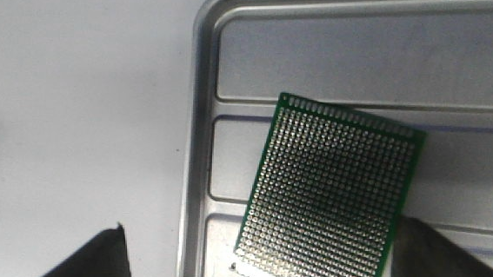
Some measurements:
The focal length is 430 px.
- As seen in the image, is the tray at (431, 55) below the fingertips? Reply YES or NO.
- NO
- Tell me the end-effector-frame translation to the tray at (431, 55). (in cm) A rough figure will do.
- Right: 7 centimeters / up: 4 centimeters / forward: 7 centimeters
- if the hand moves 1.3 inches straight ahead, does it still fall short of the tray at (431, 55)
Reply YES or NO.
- YES
